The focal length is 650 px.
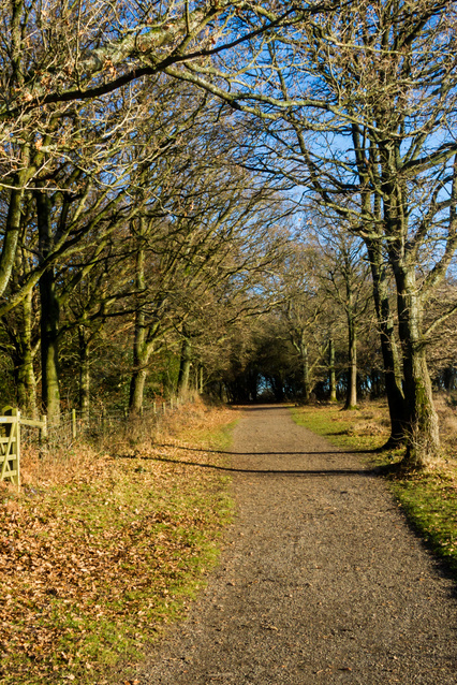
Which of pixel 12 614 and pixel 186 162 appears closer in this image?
pixel 12 614

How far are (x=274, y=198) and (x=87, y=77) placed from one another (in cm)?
1443

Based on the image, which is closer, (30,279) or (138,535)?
(138,535)

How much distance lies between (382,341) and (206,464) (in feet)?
19.5

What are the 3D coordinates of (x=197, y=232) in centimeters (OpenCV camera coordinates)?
(-98, -354, 2076)

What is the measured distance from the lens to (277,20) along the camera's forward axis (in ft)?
21.9

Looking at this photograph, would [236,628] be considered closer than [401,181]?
Yes

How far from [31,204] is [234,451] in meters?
9.16

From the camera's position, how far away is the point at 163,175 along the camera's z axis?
15.3 metres

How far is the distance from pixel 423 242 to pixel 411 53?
15.3 ft

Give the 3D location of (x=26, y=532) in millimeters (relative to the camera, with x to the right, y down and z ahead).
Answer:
(-2686, 2514, 8652)

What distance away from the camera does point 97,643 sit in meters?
5.89

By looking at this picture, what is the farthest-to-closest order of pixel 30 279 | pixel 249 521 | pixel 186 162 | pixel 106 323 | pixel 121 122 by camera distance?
pixel 106 323 → pixel 186 162 → pixel 30 279 → pixel 249 521 → pixel 121 122

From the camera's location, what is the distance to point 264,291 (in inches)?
1110

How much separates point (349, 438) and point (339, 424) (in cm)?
551

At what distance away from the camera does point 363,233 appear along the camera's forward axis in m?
12.8

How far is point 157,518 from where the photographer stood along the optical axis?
10.5 metres

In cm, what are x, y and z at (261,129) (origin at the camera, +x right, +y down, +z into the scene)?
(54, -354, 1071)

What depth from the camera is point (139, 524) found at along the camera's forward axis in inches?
395

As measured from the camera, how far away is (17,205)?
1267 centimetres

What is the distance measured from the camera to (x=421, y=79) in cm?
1038

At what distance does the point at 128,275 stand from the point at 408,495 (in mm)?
12593

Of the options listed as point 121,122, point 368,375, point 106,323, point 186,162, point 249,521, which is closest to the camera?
point 121,122
